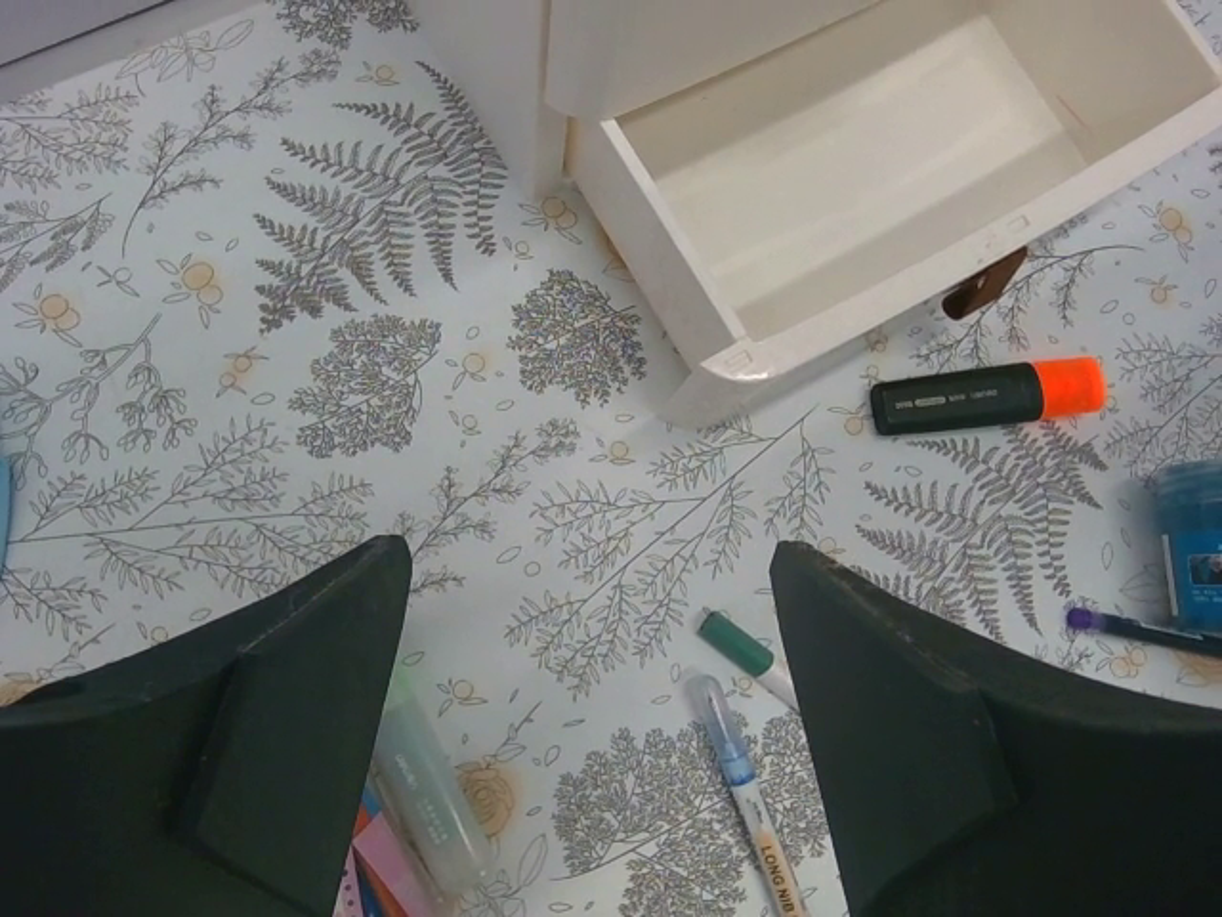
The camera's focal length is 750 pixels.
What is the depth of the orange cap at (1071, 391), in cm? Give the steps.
Actual span ≈ 2.4 cm
Edges: (1067, 360), (1075, 413)
Span in pixels = √((1075 - 1067)² + (413 - 360)²) = 54 px
Depth = focal length × actual span / span in pixels = 750 × 2.4 / 54 = 33.3 cm
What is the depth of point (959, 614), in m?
0.33
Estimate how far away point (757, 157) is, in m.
0.34
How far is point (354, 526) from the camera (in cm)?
30.5
